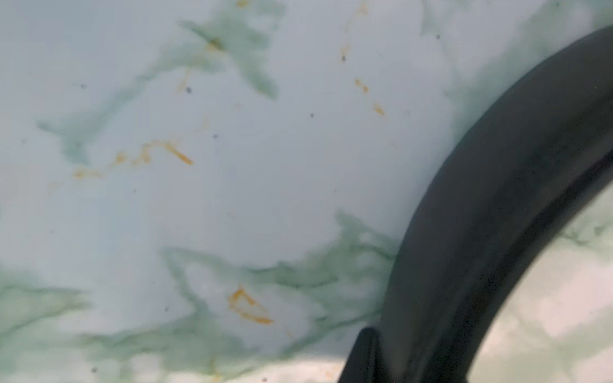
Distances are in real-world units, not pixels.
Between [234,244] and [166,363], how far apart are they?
3.4cm

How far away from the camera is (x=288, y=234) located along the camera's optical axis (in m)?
0.09

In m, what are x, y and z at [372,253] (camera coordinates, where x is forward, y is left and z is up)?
(0.090, -0.017, -0.014)

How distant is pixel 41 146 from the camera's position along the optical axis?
0.09 m

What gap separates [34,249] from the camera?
0.09 meters

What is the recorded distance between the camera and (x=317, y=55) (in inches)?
2.88

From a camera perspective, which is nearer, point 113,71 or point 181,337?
point 113,71

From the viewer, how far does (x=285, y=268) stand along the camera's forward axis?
93 millimetres

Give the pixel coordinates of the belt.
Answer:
(530,149)

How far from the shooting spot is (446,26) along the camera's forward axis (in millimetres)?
68

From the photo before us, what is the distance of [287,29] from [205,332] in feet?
0.23

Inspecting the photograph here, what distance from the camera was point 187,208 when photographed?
0.09 meters

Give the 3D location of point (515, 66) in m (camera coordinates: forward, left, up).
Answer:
(0.070, -0.046, 0.026)

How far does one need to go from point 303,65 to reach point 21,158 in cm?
5.7

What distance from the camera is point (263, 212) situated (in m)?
0.09

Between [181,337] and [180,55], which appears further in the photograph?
[181,337]

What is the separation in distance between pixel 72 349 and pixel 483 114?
107 millimetres
